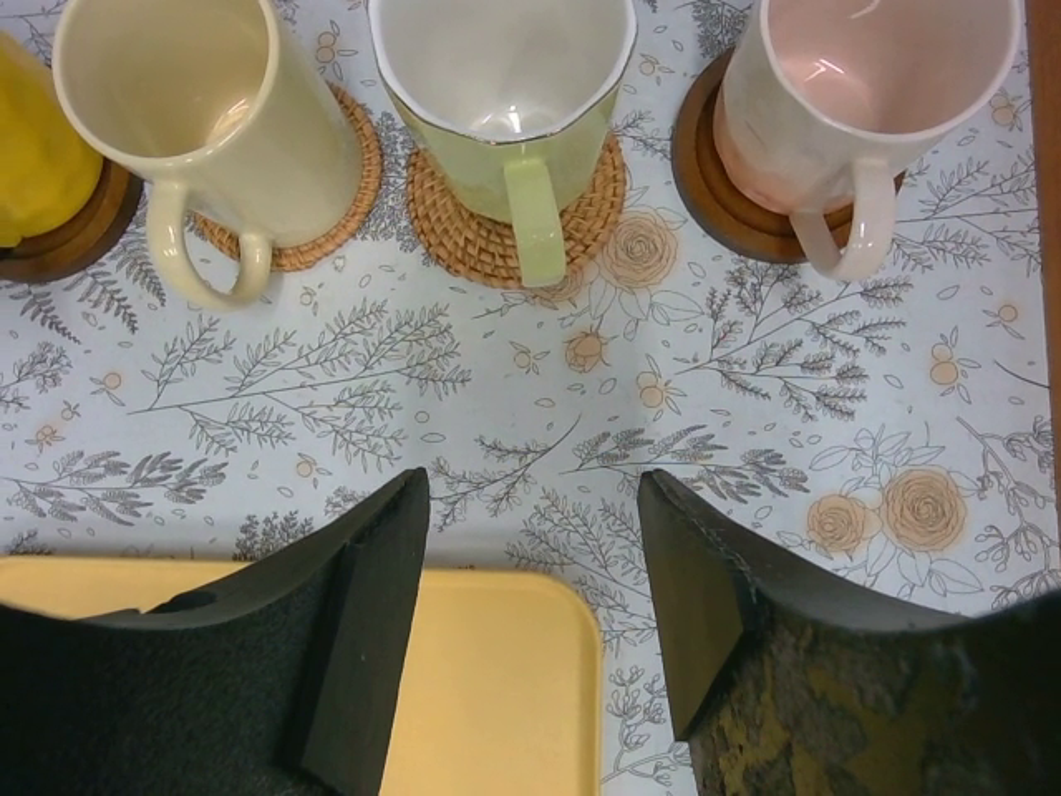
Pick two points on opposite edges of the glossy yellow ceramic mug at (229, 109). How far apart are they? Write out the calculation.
Actual span ≈ 7.4 cm
Edge pixels: (130, 169), (308, 63)
Apparent span = √((308 − 130)² + (169 − 63)²) = 207 px
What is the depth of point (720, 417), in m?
0.307
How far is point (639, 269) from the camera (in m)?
0.313
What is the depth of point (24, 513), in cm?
31.4
